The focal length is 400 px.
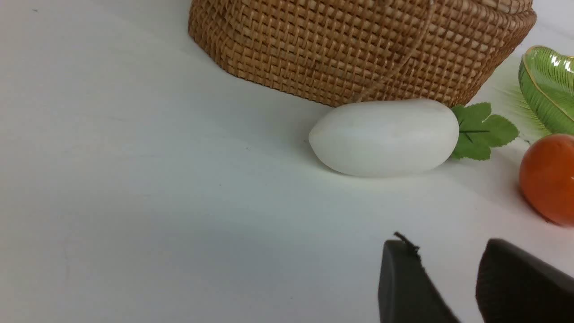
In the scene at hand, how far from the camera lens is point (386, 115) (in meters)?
0.265

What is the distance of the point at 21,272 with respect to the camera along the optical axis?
0.168m

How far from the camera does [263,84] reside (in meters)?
0.324

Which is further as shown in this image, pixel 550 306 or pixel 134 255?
pixel 134 255

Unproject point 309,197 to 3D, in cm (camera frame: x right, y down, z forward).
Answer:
(1.3, 2.1, 27.0)

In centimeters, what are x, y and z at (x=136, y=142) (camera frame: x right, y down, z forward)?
(-9.1, -1.4, 23.9)

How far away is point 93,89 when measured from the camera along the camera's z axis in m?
0.253

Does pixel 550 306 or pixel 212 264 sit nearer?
pixel 550 306

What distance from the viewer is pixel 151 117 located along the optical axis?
0.845ft

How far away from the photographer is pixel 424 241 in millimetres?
288

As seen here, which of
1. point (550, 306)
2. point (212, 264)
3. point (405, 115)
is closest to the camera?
point (550, 306)

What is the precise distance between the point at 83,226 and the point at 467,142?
281 mm

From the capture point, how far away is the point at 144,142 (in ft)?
0.792

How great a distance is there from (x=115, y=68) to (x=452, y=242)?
0.268 m

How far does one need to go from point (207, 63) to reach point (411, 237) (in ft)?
0.665

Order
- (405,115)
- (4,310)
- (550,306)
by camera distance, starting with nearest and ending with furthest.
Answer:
(550,306) < (4,310) < (405,115)

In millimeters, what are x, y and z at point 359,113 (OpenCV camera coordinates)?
(45, -34, 260)

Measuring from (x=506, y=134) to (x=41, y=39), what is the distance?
0.341 m

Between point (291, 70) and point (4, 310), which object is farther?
point (291, 70)

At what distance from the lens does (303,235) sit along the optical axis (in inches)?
9.67

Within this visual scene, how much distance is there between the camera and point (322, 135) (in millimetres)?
261

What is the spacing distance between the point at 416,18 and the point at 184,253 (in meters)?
0.214

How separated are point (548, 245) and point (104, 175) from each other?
34.7 cm
